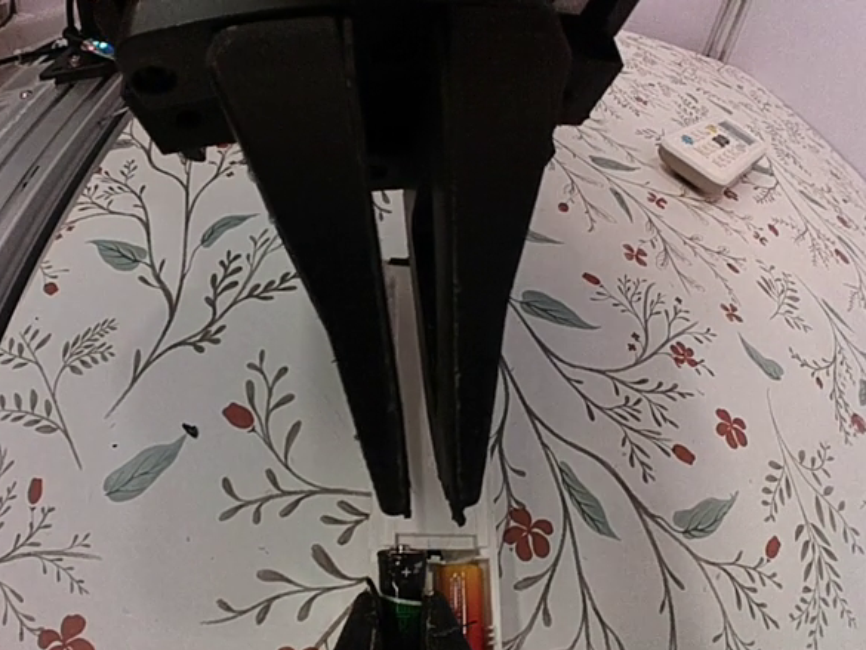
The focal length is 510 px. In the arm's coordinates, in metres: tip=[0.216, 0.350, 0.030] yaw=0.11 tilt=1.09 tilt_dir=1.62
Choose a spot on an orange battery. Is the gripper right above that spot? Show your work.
Orange battery: at (459, 581)
Where the gripper would land: (401, 610)
Offset right in the image ~ 0.013 m
Offset up in the image ~ 0.006 m
Image right, in the arm's axes = (cos(yaw), sin(yaw)) = (cos(0.11), sin(0.11)) = (0.994, 0.110)
Image up, in the arm's axes = (-sin(yaw), cos(yaw)) = (-0.110, 0.994)
Move = offset right * image right + offset up * image up = 0.013 * (0.994, 0.110) + 0.006 * (-0.110, 0.994) = (0.012, 0.007) m
Goal = tip + move = (0.216, 0.350) + (0.012, 0.007) = (0.228, 0.357) m
Distance to move = sqrt(0.012**2 + 0.007**2) = 0.014 m
Lined up (within 0.02 m)? 0.014 < 0.02, so yes
